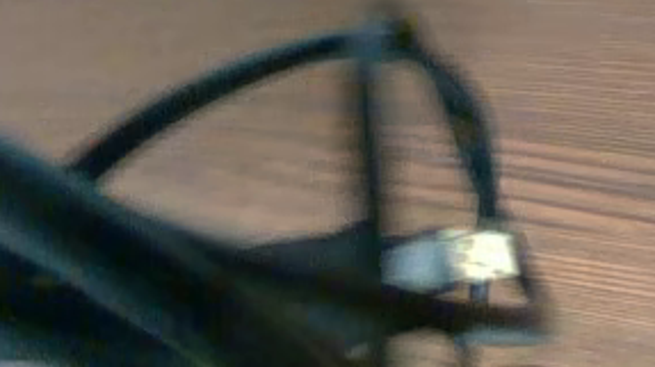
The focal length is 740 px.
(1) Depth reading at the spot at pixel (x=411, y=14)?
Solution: 367 millimeters.
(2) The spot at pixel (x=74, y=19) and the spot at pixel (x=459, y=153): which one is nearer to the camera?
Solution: The spot at pixel (x=459, y=153).
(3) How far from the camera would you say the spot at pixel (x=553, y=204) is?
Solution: 318 millimeters.
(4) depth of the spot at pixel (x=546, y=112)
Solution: 325 millimeters.
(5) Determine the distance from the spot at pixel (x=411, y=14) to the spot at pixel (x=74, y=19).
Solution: 229 millimeters.
